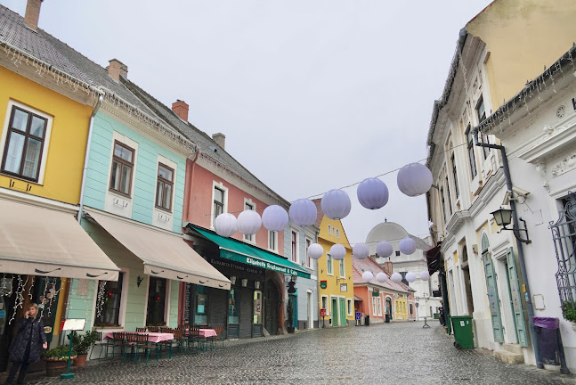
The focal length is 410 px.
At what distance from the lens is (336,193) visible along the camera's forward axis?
10.4 meters

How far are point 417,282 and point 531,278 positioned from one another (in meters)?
53.5

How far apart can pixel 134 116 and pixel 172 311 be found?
20.9 ft

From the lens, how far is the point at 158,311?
13.0m

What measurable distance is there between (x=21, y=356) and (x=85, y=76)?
26.1 ft

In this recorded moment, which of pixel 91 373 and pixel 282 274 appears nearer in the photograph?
pixel 91 373

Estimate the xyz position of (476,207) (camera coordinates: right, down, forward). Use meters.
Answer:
(5.37, 0.42, 11.66)

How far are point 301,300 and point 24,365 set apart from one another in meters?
19.0

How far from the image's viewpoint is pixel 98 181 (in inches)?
444

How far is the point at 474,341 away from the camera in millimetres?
12555

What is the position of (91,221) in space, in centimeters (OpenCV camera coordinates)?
(-516, 76, 1074)

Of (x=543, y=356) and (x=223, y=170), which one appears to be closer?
(x=543, y=356)

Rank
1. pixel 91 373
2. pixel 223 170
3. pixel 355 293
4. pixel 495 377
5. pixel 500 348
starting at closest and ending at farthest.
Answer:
pixel 495 377 < pixel 91 373 < pixel 500 348 < pixel 223 170 < pixel 355 293

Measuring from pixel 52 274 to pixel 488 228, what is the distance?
1026 cm

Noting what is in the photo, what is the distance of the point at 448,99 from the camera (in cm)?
1298

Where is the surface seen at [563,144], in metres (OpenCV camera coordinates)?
(4.63, -0.80, 6.88)

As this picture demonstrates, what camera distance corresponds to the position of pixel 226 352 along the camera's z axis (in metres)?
12.6

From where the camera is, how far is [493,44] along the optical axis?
30.9 ft

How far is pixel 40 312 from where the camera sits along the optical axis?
925cm

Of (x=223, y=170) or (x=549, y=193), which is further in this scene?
(x=223, y=170)

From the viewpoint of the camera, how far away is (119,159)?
12219mm

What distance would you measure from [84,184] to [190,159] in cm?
505

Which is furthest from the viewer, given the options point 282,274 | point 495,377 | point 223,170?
point 282,274
